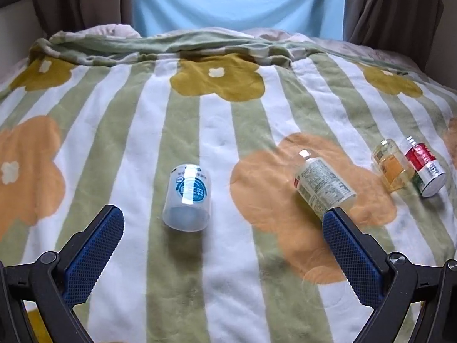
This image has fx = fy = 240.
Taking the red-label cup at 424,168 as the fixed target, in which direction, right or left, must the white-label cup at 187,199 travel within the frame? Right
Which way must the white-label cup at 187,199 move to reach the yellow cup at 392,166, left or right? Right
The white-label cup at 187,199 narrower than 70 mm? Write 1 for yes and 0 for no. 1
